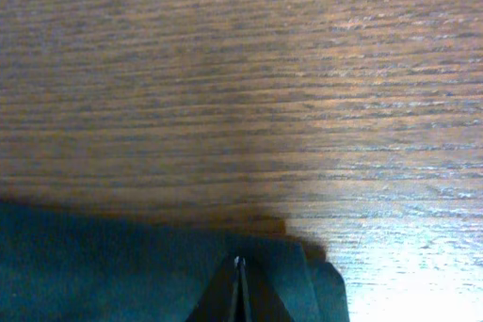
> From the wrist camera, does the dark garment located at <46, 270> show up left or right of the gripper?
Confirmed: left.
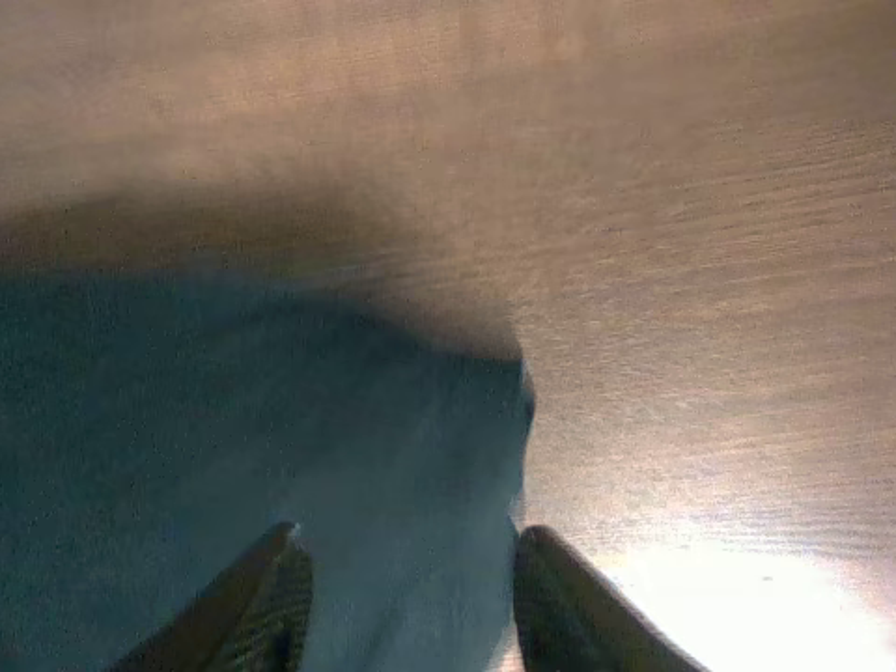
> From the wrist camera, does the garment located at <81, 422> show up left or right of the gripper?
Confirmed: left.
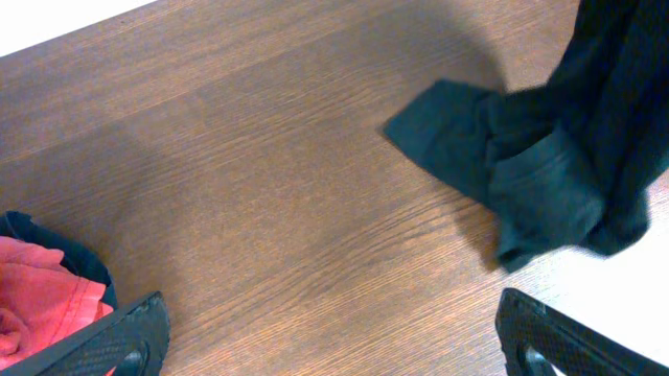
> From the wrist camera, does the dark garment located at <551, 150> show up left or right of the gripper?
Confirmed: right.
